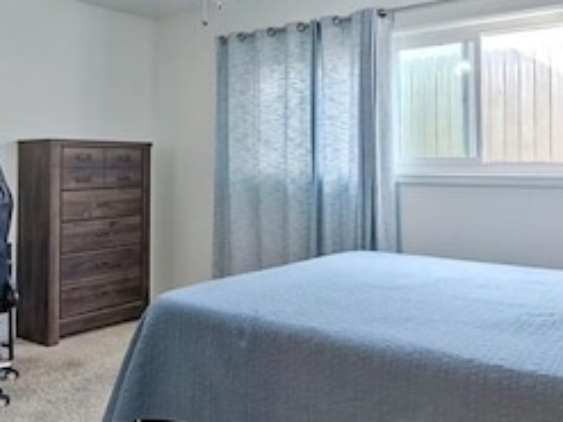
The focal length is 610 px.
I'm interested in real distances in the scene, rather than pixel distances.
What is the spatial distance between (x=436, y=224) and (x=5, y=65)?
118 inches

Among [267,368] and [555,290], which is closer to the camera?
[267,368]

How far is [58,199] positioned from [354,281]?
2312 mm

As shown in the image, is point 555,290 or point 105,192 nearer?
point 555,290

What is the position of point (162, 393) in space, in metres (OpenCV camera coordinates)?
(-0.40, 0.62, 2.17)

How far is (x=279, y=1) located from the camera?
4.18m

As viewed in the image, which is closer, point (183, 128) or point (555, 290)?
point (555, 290)

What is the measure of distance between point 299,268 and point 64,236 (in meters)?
1.97

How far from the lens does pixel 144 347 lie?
2.20 m

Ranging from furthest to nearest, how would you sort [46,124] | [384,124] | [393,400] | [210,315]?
[46,124] → [384,124] → [210,315] → [393,400]

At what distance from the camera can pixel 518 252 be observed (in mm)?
3334

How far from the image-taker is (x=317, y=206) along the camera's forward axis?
12.9ft

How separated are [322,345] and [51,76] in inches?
132

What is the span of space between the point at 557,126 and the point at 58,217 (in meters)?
3.10

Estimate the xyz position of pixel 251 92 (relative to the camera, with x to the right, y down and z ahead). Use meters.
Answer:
(-0.21, -0.86, 4.28)

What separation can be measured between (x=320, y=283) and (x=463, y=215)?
138cm

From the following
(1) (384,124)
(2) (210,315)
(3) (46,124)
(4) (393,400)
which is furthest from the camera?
(3) (46,124)

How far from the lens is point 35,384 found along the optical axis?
3337 millimetres

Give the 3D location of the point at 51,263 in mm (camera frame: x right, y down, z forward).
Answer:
(-1475, 320, 3999)

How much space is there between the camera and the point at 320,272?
9.01 feet

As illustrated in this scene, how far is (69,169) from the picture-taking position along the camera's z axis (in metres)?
4.08

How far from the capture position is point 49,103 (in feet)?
14.3

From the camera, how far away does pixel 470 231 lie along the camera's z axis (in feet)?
11.5
